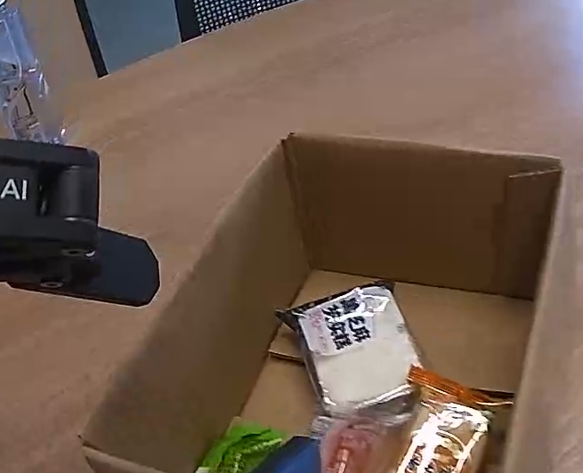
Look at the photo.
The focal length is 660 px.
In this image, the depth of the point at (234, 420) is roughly 0.33m.
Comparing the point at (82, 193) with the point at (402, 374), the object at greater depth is the point at (402, 374).
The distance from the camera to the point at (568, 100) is 0.52m.
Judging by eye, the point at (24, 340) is 0.44m from the camera.
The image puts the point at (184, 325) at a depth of 0.29m.
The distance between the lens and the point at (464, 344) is 0.34m.
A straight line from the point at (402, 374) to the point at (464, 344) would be 0.05m long.
